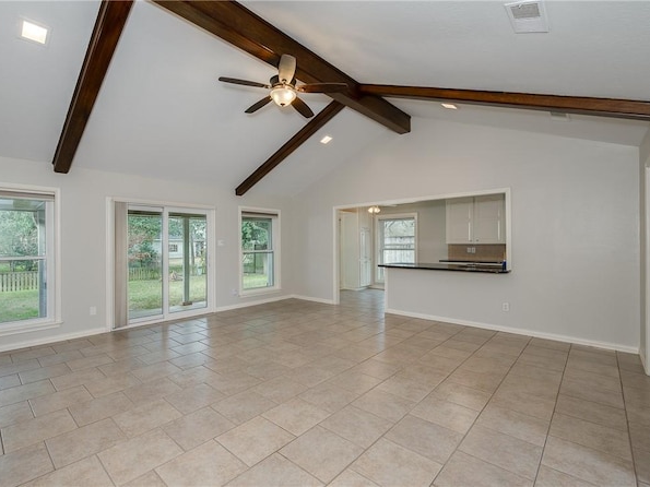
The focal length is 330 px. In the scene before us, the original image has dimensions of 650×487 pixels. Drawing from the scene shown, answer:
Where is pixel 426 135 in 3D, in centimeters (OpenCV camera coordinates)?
(175, -184, 553)

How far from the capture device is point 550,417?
2.50m

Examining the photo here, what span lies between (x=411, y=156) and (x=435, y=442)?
15.3 ft

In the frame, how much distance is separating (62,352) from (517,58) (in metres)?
5.86

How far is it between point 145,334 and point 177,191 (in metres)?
2.47

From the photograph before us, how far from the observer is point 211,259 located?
6.43m

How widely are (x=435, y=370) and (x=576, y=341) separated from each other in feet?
7.36

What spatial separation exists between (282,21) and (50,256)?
4.42m

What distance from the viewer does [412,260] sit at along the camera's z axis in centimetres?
854

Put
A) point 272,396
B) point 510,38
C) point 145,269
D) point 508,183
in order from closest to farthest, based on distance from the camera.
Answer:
point 510,38, point 272,396, point 508,183, point 145,269

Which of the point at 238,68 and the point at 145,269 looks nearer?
the point at 238,68

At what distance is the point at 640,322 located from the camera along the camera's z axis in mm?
3683

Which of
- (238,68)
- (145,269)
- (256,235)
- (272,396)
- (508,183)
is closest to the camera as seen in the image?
(272,396)

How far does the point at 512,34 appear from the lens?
220 cm

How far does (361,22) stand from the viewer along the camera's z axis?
2582 millimetres

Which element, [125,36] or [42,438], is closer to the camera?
[42,438]

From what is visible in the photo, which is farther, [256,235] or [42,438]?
[256,235]

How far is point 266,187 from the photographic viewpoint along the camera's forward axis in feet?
23.1

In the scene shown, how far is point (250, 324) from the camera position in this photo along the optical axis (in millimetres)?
5473

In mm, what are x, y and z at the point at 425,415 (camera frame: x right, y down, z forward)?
(803, 1370, 2571)

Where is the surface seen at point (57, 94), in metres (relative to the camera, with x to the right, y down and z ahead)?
(-2.88, -1.61, 3.60)

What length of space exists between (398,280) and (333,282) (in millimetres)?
1625

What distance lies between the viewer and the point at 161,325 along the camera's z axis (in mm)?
5461
